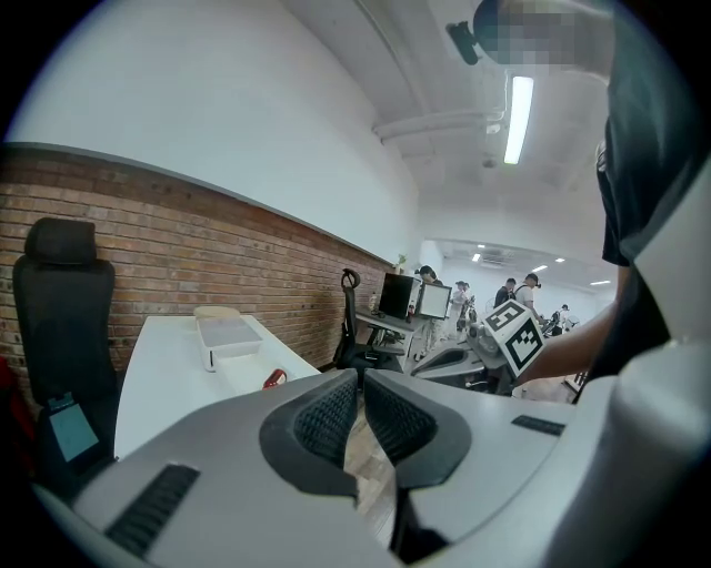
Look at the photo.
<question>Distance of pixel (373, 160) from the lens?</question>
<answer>163.5 cm</answer>
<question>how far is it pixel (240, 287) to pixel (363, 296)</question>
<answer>152.0 cm</answer>
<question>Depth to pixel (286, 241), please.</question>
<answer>114.6 cm</answer>
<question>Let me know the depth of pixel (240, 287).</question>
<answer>92.8 cm</answer>
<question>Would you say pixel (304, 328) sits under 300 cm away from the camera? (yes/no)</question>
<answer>yes</answer>
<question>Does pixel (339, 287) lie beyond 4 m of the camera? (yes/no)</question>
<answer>no</answer>
